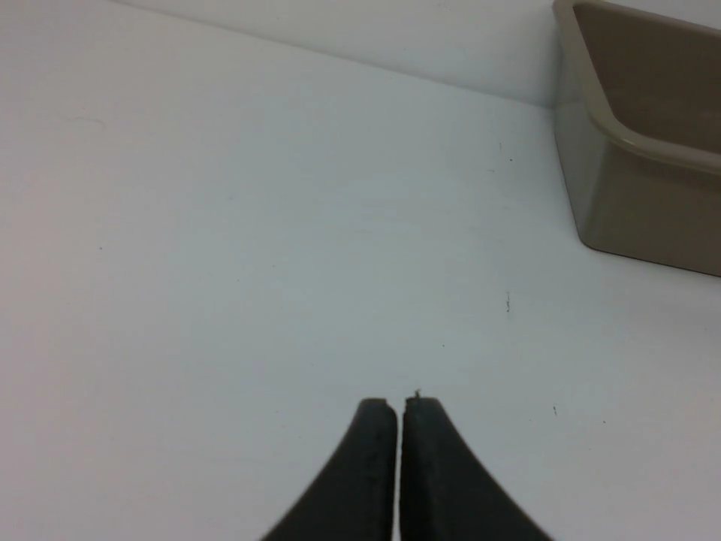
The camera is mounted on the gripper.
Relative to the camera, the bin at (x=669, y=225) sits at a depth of thirty-nine centimetres.
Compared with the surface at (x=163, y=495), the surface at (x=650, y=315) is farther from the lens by fourteen centimetres.
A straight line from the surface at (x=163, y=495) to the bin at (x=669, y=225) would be thirty-one centimetres long.
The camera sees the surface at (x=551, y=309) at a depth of thirty-seven centimetres.
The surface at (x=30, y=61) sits forty-five centimetres from the camera.
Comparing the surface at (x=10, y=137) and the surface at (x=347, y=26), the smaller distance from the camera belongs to the surface at (x=10, y=137).
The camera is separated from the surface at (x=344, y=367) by thirty-one centimetres.
